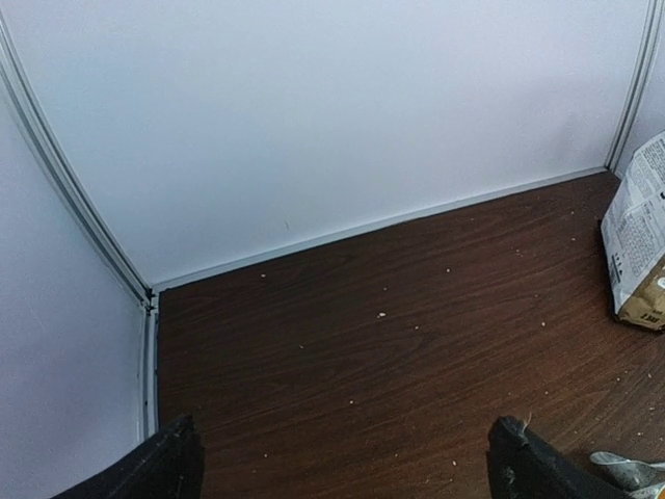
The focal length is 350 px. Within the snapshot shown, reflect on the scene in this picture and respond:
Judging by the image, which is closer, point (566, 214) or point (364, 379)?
point (364, 379)

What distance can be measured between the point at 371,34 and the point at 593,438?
0.630 meters

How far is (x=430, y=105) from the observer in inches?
20.72

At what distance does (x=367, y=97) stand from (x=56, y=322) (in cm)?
53.8

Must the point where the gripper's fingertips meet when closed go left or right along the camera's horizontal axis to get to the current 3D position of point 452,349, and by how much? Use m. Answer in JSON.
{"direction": "right", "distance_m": 0.154}

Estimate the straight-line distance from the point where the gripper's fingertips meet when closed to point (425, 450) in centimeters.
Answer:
34.5

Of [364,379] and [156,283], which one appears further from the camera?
[156,283]

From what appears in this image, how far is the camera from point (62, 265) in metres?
0.385

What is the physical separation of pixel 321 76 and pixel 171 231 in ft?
1.145

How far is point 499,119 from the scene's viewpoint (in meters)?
0.576

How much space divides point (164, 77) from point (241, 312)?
37.0 centimetres

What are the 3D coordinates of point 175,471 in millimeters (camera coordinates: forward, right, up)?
(78, -46, -59)

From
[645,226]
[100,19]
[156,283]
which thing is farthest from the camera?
[156,283]

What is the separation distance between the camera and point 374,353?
471 mm

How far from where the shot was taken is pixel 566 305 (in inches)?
19.01

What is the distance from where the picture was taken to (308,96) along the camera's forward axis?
0.465m

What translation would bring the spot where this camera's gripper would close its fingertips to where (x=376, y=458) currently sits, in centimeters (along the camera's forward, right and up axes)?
(27.8, 4.1, -18.4)

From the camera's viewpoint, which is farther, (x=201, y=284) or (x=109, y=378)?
(x=201, y=284)

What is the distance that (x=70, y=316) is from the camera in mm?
372

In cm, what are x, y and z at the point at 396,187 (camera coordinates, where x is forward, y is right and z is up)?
(62.5, 10.1, 13.3)

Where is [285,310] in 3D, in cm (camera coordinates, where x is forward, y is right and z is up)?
(53.5, -8.7, -7.8)

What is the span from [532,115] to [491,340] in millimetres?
454

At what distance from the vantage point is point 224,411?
1.403 feet

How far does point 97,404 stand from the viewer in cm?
36.3

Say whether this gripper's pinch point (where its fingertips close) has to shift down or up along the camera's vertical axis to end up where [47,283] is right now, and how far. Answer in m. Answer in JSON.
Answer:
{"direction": "up", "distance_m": 0.024}

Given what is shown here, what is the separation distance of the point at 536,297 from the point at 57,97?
2.548 ft

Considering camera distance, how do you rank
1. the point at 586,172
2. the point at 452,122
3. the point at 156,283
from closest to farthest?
1. the point at 452,122
2. the point at 156,283
3. the point at 586,172
